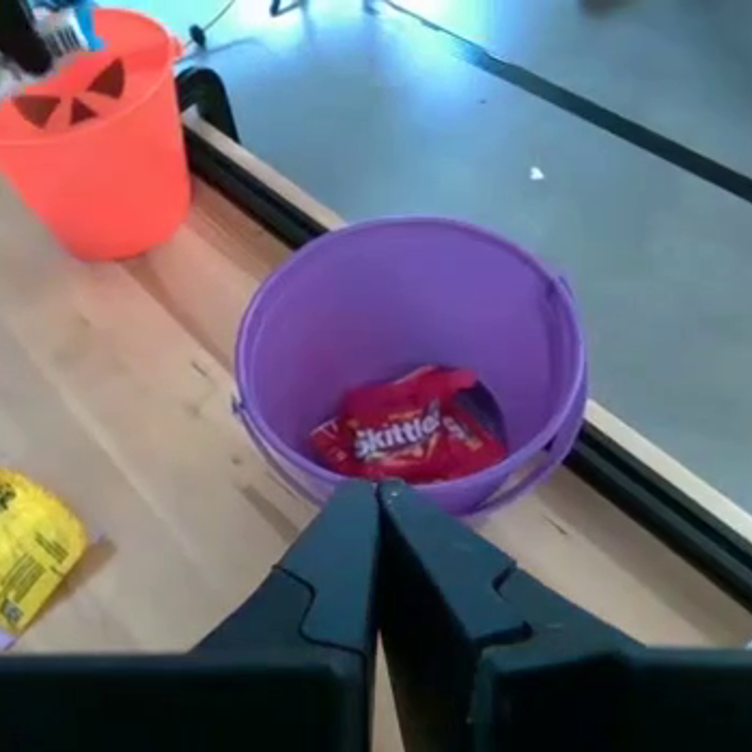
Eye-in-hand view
<question>If you reflected this image in a mirror held along its side edge, would the reflection show the yellow packet at (x=3, y=552) to the left or right of the red packet at (x=410, y=432)?</question>
<answer>right</answer>
<question>If paper is unrolled rightward across the image from beyond both, which of the red packet at (x=410, y=432) or the yellow packet at (x=3, y=552) vanishes under it first?</question>
<answer>the yellow packet</answer>
<question>If this photo were flipped upside down, would the red packet at (x=410, y=432) appear below the yellow packet at (x=3, y=552)?</question>
<answer>yes</answer>
